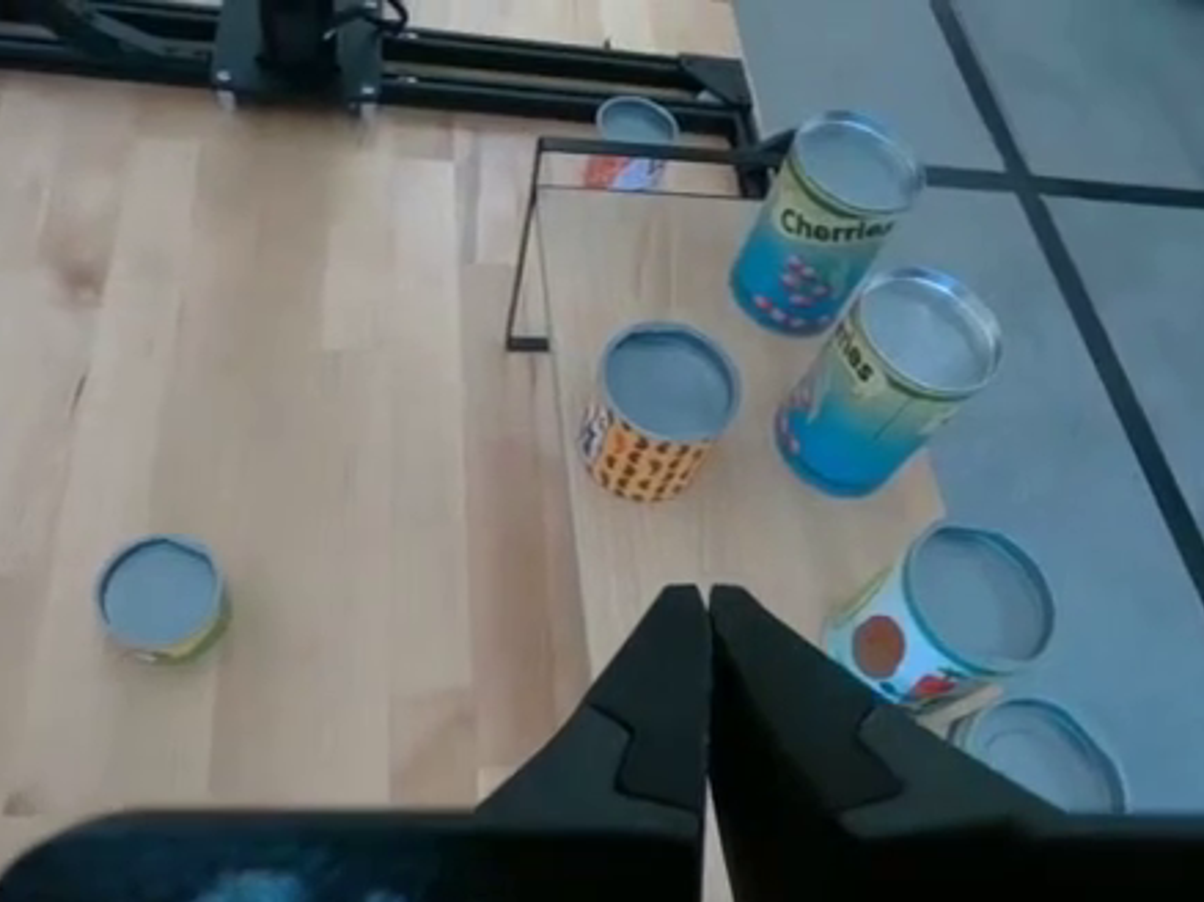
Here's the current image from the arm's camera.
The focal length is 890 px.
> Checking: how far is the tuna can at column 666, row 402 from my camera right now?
About 0.397 m
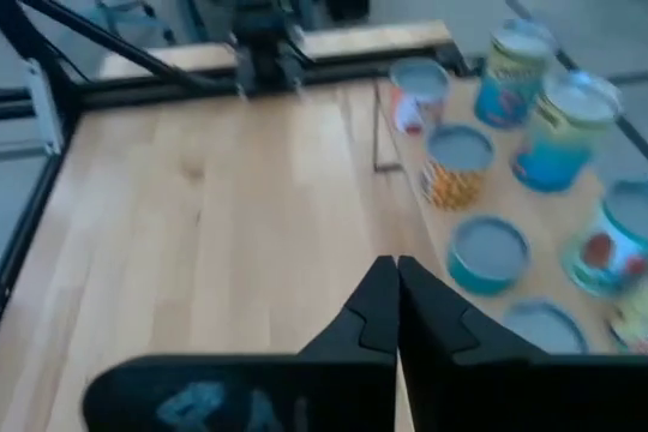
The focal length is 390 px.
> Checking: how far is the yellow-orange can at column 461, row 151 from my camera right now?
About 0.365 m
